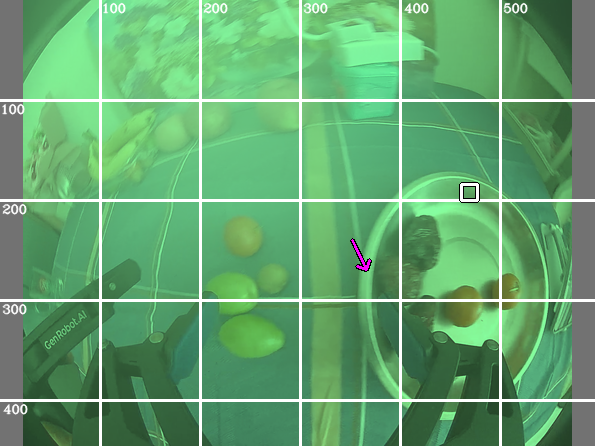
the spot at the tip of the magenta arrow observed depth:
5.8 in
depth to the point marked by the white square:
6.4 in
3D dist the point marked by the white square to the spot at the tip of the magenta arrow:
5.8 in
